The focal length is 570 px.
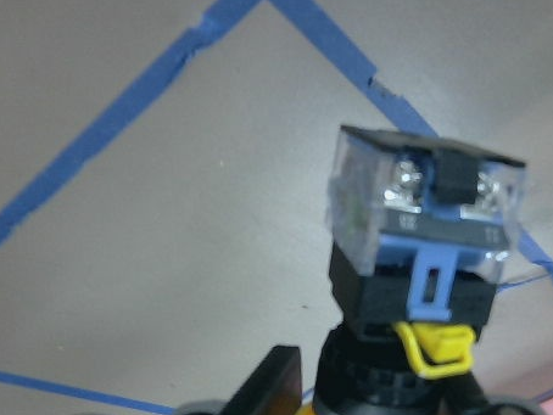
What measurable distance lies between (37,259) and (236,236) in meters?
0.082

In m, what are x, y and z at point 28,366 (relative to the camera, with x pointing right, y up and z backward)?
(-0.126, -0.082, -0.298)

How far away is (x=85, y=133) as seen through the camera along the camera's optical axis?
199 millimetres

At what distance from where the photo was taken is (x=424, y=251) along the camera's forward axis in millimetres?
101

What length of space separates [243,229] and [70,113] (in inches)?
3.47

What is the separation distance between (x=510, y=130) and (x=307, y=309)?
0.465ft

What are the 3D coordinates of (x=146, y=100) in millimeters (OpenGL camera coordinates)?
(-43, 35, -194)

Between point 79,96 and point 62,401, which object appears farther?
point 62,401

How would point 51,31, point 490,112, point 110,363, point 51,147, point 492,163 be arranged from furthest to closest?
1. point 110,363
2. point 490,112
3. point 51,147
4. point 51,31
5. point 492,163

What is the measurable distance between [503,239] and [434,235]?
15 millimetres

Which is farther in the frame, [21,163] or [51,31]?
[21,163]

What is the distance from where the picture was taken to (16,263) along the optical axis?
0.240 metres

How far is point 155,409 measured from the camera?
0.362m

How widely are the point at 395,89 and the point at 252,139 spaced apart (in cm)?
5.6

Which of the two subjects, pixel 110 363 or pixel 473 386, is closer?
pixel 473 386

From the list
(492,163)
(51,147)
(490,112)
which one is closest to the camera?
(492,163)

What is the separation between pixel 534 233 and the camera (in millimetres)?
298

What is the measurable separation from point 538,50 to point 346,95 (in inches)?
2.93

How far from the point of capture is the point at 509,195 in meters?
0.105

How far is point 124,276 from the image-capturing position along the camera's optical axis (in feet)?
0.850

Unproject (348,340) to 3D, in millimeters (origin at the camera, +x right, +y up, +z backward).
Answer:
(15, -28, -119)

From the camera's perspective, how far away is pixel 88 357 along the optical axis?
0.989 feet

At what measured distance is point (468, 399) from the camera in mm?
116
